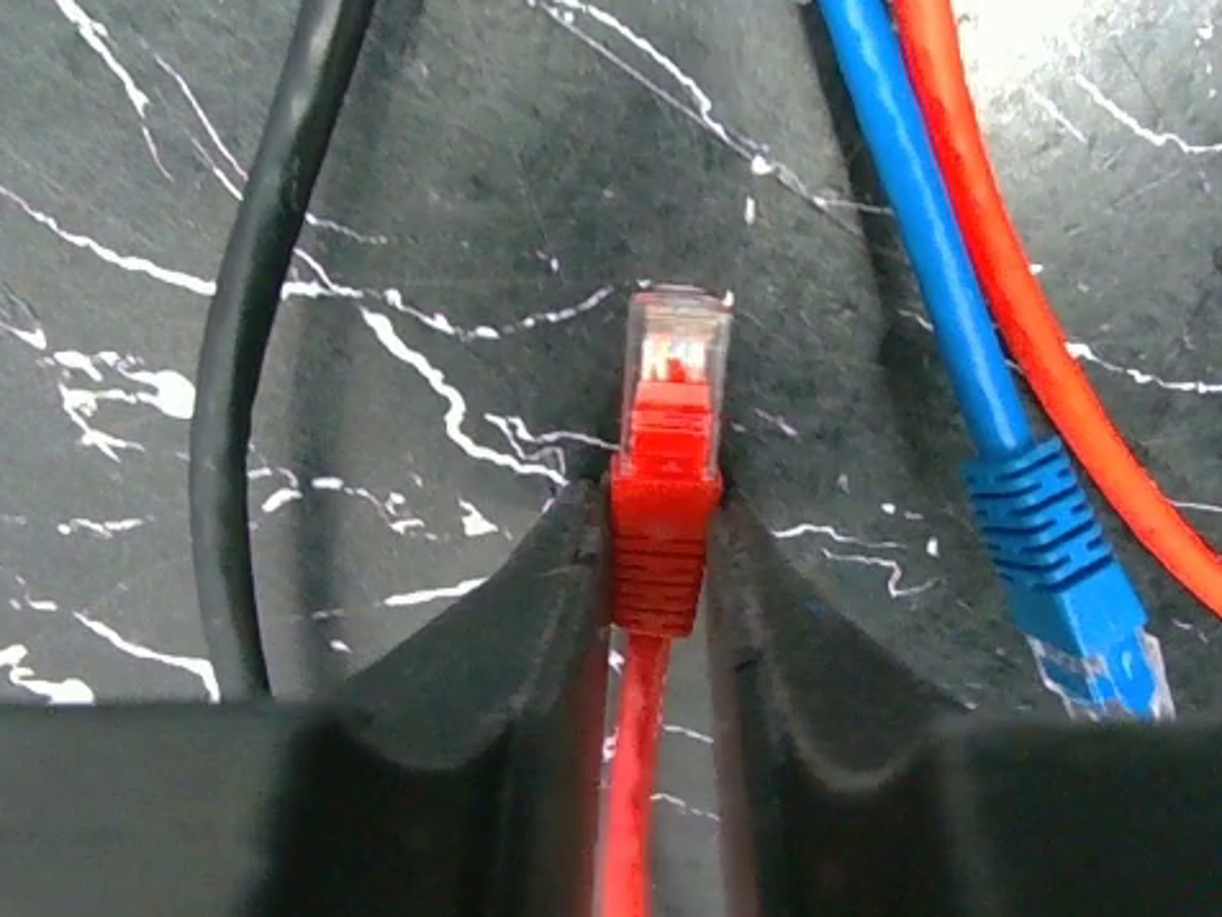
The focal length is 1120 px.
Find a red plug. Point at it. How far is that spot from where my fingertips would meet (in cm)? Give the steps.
Where the fingertips would meet: pixel (655, 500), depth ≈ 14.9 cm
Red plug: pixel (666, 479), depth ≈ 13.3 cm
Ahead = object depth - fingertip depth = 13.3 - 14.9 = -1.6 cm
Right of the fingertips ≈ 0.2 cm
Down from the fingertips ≈ -0.4 cm
Distance = √(ahead² + right² + down²) = √((-1.6)² + 0.2² + (-0.4)²) = 1.7 cm
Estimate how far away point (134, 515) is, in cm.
15.0
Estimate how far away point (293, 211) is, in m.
0.116
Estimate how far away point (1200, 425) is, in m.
0.146
